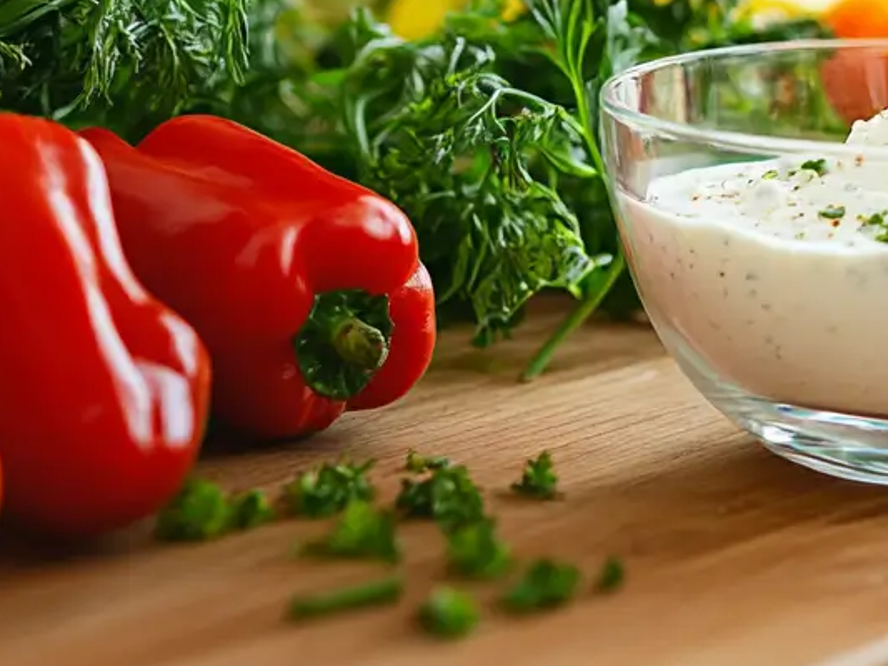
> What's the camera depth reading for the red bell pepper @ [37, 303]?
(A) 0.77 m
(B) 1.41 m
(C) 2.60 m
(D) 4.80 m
A
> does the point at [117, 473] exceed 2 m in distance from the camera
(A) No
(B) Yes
A
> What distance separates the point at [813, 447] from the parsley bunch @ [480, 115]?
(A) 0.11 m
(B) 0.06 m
A
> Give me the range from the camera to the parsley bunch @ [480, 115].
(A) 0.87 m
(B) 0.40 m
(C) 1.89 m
A
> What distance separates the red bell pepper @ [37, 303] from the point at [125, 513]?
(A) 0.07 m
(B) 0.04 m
B
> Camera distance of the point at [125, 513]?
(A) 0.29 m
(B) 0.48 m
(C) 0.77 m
C
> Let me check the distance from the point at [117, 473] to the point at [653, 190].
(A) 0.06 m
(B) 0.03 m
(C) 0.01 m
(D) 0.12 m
D
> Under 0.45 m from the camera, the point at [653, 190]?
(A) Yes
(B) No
B
